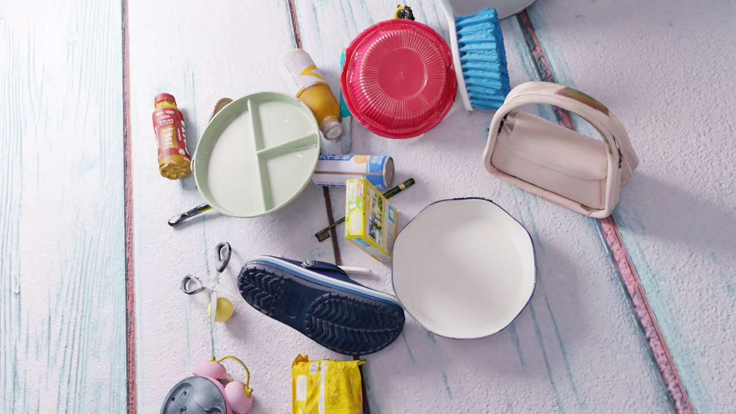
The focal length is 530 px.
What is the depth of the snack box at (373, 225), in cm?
77.2
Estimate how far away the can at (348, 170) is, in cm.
86.1
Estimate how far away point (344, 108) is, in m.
0.93
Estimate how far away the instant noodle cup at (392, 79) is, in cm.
83.3
